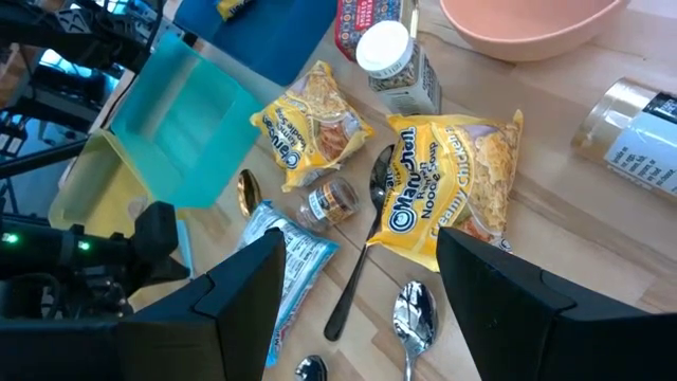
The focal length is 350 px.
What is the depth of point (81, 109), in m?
1.505
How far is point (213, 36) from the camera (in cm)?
59.1
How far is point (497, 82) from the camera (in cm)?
32.4
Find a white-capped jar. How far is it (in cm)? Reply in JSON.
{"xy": [394, 61], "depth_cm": 26.1}
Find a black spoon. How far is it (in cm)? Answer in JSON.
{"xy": [334, 326], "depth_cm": 34.5}
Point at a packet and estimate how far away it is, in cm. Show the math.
Position in the image: (455, 153)
Endpoints: (387, 178), (508, 195)
Size in the image = √((508 - 387)² + (195 - 178)²) = 122 px
Physical size ≈ 9.9 cm
Distance from the camera = focal length · physical size / size in the image = 350 · 9.9 / 122 = 28.4 cm
